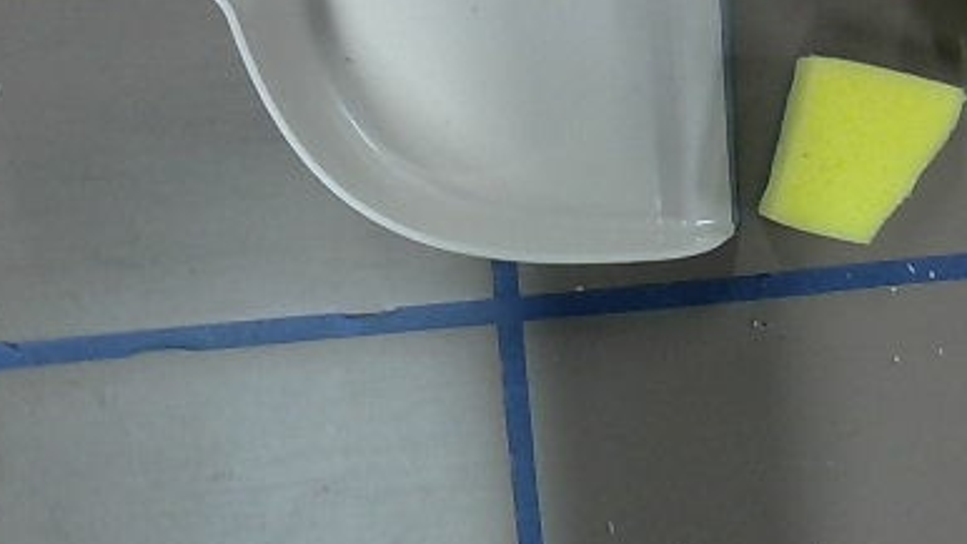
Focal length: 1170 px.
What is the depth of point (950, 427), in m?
0.463
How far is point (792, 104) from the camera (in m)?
0.416
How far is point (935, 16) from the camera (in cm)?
43.0
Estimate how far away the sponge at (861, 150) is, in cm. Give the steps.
Physical size ≈ 6.0 cm
Edge pixels: (839, 237), (884, 67)
Size in pixels = √((884 − 839)² + (237 − 67)²) = 176 px
Distance = focal length × physical size ÷ size in pixels = 1170 × 6.0 ÷ 176 = 39.9 cm
